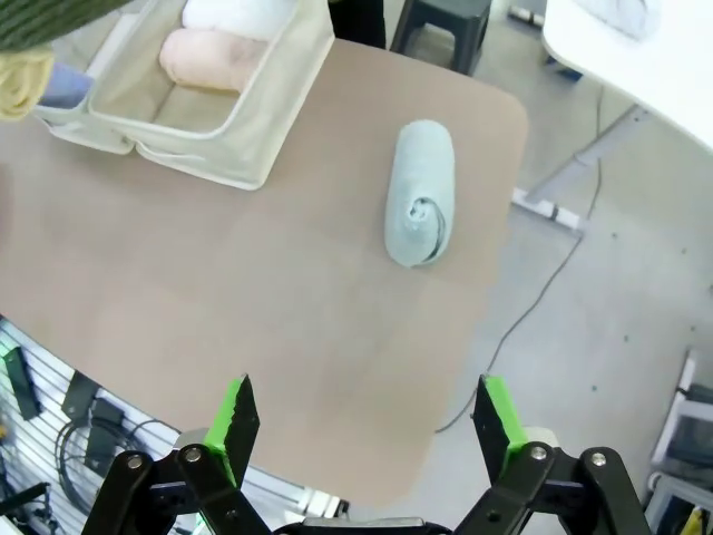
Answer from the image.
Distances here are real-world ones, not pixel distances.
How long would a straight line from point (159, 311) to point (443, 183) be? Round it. About 39 centimetres.
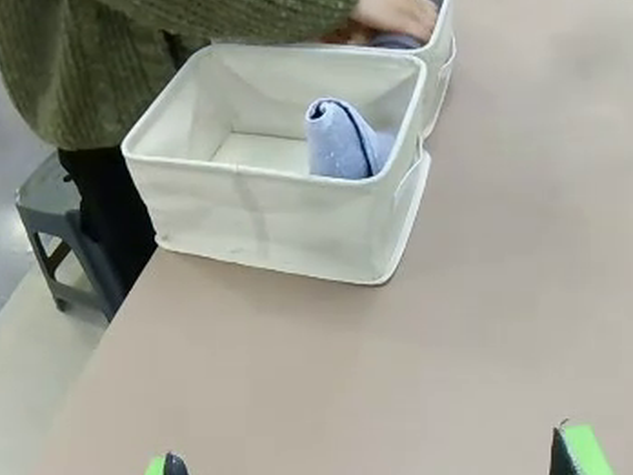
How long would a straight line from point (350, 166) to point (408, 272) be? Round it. About 14 centimetres.
